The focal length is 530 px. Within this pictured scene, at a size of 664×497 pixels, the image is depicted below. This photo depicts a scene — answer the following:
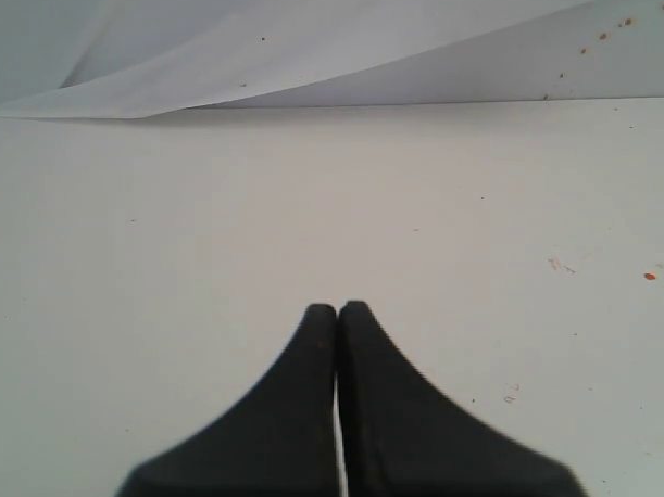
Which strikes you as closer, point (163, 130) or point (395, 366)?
point (395, 366)

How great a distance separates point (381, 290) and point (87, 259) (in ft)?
0.77

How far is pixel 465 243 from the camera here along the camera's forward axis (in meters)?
0.42

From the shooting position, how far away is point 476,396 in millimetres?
311

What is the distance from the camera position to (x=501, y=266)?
401mm

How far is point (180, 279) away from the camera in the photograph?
0.40 meters

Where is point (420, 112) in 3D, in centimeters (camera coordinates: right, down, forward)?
(10.6, -16.4, 63.5)

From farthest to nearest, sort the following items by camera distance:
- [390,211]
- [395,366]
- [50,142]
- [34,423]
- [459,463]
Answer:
[50,142] > [390,211] > [34,423] > [395,366] > [459,463]

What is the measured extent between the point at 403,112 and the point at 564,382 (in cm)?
40.4

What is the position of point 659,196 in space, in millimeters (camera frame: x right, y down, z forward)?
(284, -45, 467)

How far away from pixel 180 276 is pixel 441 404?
0.35 meters

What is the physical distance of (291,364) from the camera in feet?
0.31

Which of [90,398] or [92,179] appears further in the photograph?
[92,179]

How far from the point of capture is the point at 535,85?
0.63m

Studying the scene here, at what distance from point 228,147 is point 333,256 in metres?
0.23

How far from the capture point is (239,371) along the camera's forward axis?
1.090ft

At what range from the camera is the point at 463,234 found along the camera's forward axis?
1.422 ft

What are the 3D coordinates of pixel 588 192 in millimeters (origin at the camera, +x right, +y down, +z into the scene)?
(228, -50, 478)

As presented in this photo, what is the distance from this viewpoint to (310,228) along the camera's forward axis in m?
0.45

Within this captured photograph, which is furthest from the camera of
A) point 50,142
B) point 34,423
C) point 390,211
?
point 50,142

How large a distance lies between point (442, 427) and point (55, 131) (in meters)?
0.67

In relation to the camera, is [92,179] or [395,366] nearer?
[395,366]

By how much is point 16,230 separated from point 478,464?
1.627 ft
